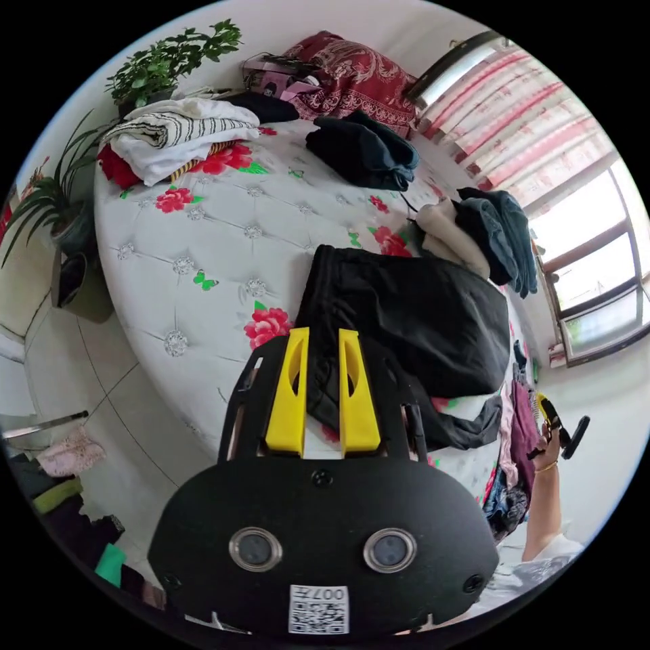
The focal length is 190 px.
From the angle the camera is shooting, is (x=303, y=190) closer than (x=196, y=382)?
No

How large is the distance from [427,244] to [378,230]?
171 mm

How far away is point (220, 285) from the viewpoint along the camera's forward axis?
26.3 centimetres

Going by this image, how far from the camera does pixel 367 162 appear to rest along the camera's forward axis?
0.40 metres

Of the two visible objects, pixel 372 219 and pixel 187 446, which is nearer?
pixel 187 446

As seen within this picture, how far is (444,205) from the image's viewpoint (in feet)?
1.47

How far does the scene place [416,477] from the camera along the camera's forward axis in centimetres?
4.4

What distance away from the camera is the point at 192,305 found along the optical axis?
23.4 centimetres

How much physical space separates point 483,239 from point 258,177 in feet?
2.07

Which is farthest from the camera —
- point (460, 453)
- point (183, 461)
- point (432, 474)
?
point (460, 453)

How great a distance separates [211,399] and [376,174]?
2.299 feet

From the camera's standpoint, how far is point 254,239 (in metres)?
0.31

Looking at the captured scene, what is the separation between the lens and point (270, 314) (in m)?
0.29

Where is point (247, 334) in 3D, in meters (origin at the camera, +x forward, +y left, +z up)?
(0.263, 0.115, -0.007)

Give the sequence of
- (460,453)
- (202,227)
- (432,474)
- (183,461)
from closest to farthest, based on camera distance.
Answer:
(432,474)
(183,461)
(202,227)
(460,453)

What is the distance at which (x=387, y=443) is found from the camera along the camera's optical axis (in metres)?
0.06

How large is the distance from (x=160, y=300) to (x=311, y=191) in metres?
0.43

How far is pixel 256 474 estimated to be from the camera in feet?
0.15

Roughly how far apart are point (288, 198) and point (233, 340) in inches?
13.70

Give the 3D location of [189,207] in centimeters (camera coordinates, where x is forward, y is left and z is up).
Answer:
(26.5, 26.5, 23.7)

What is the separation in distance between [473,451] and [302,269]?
2.432 ft

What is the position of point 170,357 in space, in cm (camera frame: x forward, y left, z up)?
(20.4, 21.1, -3.7)

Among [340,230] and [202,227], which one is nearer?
[202,227]
